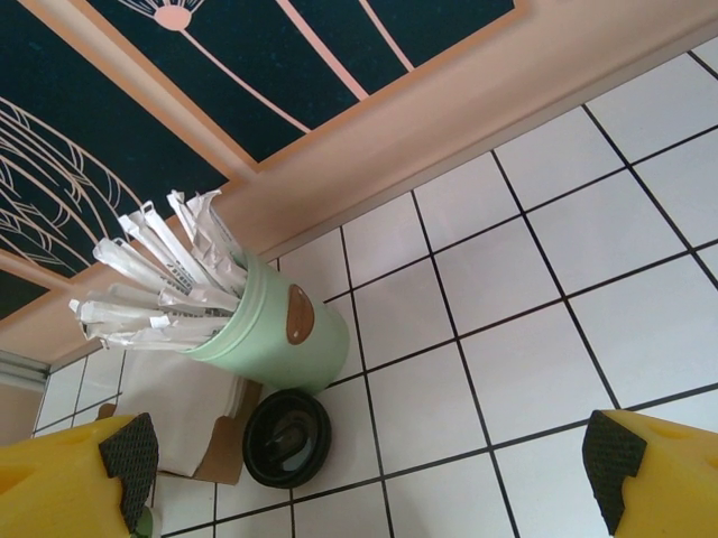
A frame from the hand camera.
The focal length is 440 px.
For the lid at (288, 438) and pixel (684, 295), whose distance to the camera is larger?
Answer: the lid at (288, 438)
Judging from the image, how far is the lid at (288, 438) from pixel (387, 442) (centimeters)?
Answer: roughly 10.1cm
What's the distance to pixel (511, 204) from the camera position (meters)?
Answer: roughly 0.449m
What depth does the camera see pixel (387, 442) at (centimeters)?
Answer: roughly 40.1cm
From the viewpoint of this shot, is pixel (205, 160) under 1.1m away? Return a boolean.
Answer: true
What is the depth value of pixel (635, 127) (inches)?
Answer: roughly 16.4in
